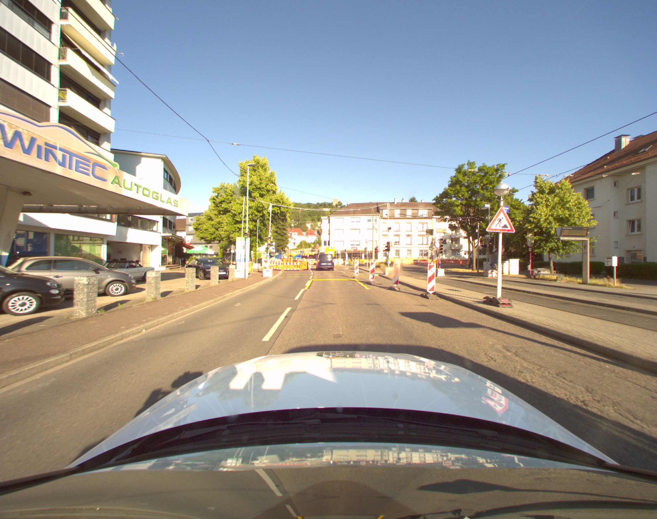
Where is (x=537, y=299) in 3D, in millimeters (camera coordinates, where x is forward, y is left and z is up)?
(9066, -7556, -1528)

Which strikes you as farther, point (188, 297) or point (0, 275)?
point (188, 297)

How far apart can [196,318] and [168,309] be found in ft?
4.49

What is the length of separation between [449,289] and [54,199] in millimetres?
17516

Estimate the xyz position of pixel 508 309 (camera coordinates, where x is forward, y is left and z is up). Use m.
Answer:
(6.69, -4.77, -1.37)

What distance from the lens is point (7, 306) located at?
597 cm

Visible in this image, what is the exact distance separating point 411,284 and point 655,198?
2487 centimetres

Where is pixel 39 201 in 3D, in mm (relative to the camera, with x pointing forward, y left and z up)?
(11003, 13158, 2501)

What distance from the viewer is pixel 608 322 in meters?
5.41

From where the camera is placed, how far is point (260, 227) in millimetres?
29820

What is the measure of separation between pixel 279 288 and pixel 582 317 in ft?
35.8

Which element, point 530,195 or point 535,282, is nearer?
point 535,282

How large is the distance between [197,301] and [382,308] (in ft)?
20.9

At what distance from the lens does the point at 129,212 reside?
1226 centimetres

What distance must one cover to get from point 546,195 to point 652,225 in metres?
12.3

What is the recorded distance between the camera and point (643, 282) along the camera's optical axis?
16.7 meters

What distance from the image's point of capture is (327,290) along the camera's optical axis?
11489 millimetres

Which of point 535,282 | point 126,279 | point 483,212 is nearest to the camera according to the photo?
point 126,279

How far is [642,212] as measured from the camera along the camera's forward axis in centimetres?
2192

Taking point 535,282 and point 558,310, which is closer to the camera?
point 558,310

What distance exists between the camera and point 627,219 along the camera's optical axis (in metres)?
23.1

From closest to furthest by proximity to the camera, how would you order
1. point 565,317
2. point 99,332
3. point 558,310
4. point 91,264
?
1. point 99,332
2. point 565,317
3. point 558,310
4. point 91,264

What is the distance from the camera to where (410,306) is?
7.68m
